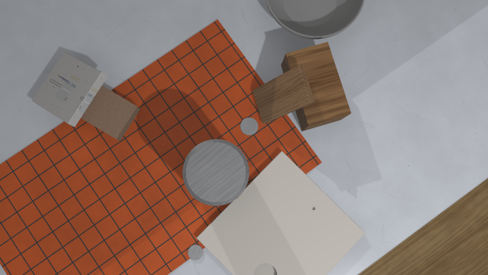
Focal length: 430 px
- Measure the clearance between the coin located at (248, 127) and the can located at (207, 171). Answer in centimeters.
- Approx. 3.0 centimetres
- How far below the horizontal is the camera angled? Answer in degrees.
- Approx. 83 degrees
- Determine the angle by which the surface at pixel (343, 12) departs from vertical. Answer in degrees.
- Approx. 51 degrees
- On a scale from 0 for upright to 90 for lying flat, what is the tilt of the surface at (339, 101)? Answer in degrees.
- Approx. 90 degrees
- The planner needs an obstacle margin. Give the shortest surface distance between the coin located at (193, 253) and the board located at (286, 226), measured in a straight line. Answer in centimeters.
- Approx. 0.5 centimetres
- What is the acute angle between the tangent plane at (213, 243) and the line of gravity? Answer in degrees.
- Approx. 90 degrees
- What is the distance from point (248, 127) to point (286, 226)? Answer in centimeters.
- Approx. 14.1 centimetres
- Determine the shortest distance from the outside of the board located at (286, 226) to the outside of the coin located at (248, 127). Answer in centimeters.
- Approx. 4.3 centimetres
